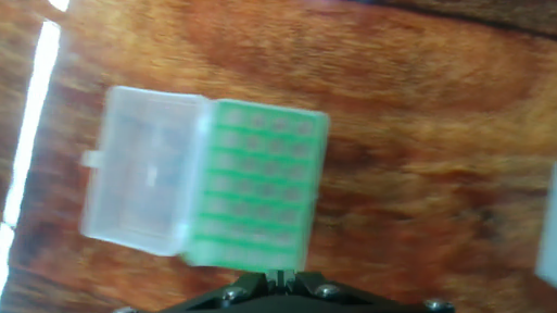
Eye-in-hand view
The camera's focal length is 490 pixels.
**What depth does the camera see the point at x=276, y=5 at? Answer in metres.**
Depth: 0.50m.

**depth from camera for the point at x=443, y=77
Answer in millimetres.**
Maybe 500mm.

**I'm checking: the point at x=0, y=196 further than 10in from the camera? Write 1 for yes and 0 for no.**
1

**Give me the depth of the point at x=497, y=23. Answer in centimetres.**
50cm or so.

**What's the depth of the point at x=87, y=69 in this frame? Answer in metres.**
About 0.50m from the camera.

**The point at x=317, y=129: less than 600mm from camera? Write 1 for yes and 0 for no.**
1

